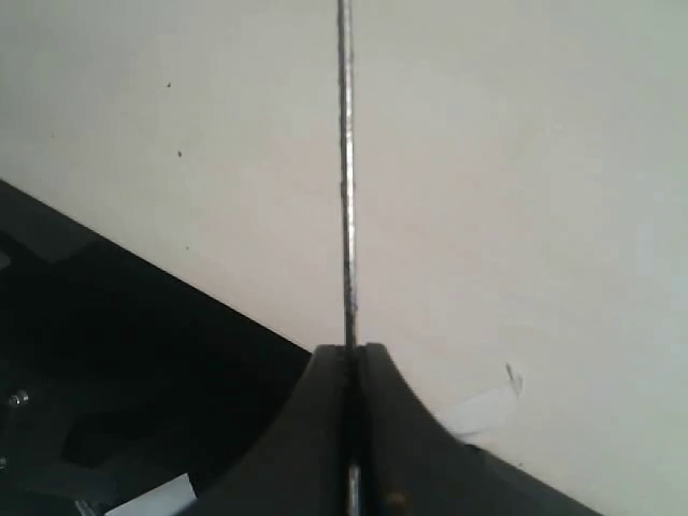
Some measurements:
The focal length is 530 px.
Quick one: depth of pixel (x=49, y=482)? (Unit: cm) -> That's 30.7 centimetres.
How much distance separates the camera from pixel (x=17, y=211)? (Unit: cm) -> The camera is 29.2 centimetres from pixel (x=17, y=211).
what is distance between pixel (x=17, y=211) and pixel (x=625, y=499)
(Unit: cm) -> I get 33.2 centimetres.
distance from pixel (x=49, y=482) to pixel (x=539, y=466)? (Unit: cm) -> Close to 26.8 centimetres.
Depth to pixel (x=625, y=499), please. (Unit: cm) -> 23.4 centimetres.
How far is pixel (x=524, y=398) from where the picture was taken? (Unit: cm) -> It's roughly 24.0 centimetres from the lens.
